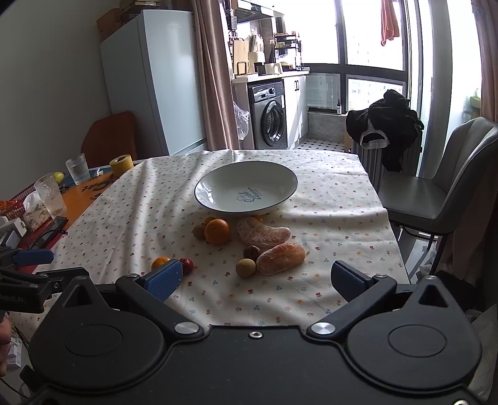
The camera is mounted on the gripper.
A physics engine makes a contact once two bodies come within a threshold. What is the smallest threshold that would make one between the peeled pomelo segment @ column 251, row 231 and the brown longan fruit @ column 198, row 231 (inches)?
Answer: 2.2
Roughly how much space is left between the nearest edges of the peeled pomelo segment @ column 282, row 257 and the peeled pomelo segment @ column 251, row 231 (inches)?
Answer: 0.5
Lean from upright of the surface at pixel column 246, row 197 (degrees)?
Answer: 90
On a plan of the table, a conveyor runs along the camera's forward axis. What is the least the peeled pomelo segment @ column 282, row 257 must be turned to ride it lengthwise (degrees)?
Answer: 70
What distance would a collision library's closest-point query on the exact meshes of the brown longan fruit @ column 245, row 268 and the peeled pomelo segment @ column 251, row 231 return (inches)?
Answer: 1.3
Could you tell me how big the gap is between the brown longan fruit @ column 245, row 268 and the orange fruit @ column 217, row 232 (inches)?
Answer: 2.3
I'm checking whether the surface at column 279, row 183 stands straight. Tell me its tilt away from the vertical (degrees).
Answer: 57
